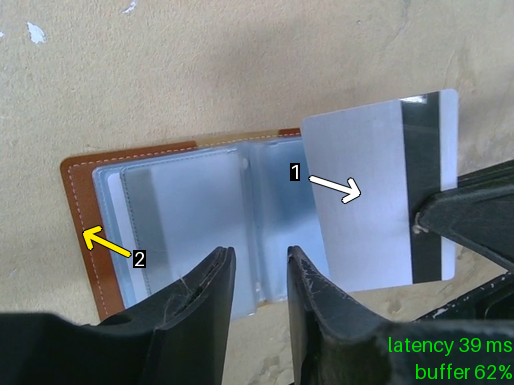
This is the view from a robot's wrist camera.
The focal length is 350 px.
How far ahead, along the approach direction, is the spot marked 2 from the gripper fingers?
~1.0 cm.
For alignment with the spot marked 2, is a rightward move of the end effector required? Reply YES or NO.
NO.
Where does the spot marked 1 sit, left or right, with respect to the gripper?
Right.
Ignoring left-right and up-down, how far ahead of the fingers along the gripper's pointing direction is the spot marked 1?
~1.1 cm.
